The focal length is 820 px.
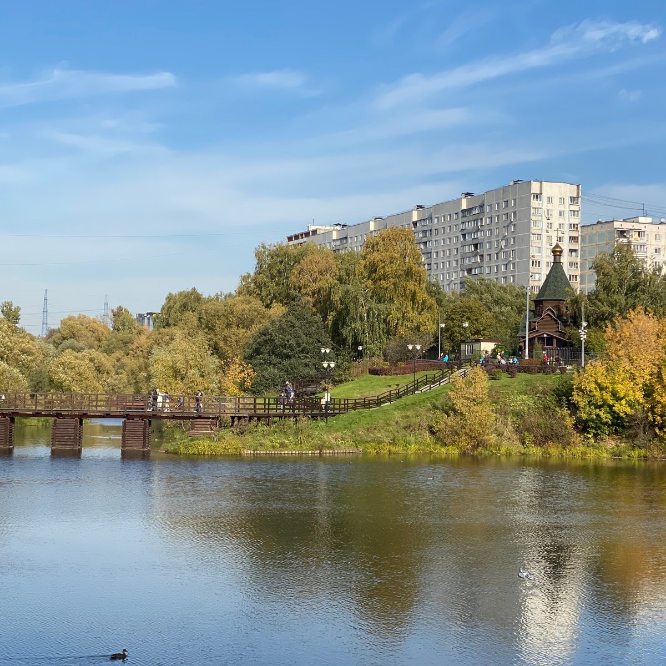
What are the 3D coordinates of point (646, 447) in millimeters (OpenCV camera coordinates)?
(19978, 7308, 52281)

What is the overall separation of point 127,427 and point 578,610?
37824 mm

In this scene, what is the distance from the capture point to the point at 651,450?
170 ft

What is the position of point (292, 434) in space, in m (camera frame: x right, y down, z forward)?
(-2.71, 6.72, 54.41)

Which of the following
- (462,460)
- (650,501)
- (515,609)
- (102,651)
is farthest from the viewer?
(462,460)

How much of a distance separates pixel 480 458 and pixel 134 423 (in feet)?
73.4

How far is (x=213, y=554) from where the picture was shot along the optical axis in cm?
2627

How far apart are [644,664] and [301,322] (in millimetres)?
63169

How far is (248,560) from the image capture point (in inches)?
1006

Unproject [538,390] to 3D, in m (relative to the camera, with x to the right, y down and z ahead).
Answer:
(15.01, 4.19, 59.84)

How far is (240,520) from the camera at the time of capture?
31344 millimetres

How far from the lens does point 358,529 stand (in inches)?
1185

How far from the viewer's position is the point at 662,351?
178 feet

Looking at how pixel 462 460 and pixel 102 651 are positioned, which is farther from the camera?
pixel 462 460

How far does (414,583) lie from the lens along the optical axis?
76.3 feet

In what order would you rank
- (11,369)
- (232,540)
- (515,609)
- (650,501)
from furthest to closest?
(11,369)
(650,501)
(232,540)
(515,609)

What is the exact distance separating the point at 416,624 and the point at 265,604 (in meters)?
4.02

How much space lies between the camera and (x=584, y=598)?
870 inches

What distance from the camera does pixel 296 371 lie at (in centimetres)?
7594

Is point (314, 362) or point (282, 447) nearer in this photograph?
point (282, 447)

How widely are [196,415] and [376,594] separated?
112 feet

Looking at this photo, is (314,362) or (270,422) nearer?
(270,422)

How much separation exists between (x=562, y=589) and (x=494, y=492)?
15420 millimetres
